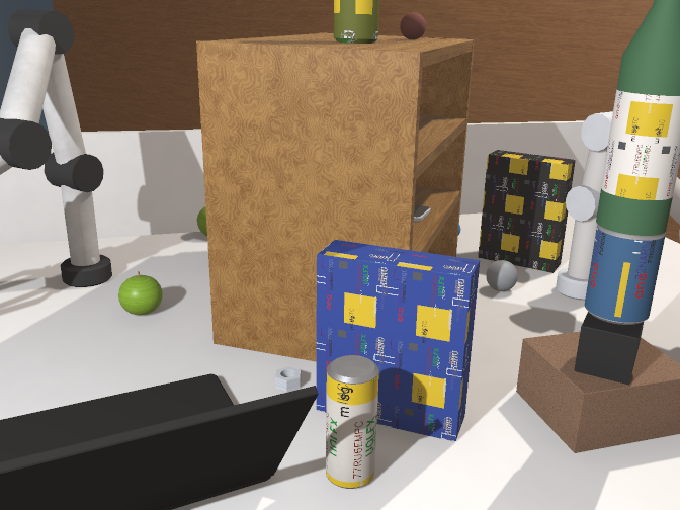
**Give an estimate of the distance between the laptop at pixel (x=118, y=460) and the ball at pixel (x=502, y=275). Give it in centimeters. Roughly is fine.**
approx. 80 cm

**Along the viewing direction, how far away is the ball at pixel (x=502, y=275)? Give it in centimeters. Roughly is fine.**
approx. 116 cm

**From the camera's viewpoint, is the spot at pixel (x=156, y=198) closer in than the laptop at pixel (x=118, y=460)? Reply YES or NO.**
NO

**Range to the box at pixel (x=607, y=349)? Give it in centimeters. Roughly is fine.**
approx. 74 cm

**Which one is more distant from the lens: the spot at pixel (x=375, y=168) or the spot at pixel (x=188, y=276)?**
the spot at pixel (x=188, y=276)

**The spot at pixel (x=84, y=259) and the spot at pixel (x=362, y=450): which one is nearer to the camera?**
the spot at pixel (x=362, y=450)

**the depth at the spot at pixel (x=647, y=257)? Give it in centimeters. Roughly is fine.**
approx. 72 cm

